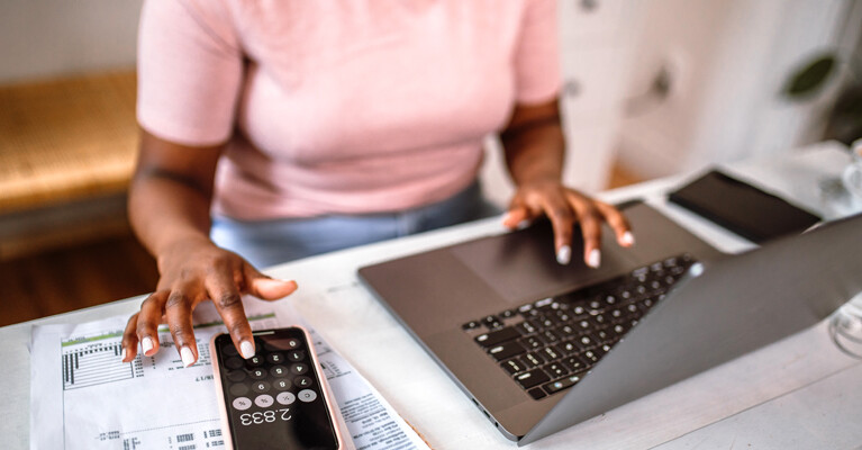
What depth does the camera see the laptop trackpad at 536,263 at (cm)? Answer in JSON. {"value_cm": 92.7}
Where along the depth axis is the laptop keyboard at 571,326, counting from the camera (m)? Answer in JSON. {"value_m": 0.839}
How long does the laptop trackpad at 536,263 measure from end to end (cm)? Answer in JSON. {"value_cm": 15.4}
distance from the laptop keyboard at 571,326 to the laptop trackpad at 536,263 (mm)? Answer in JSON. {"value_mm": 102}
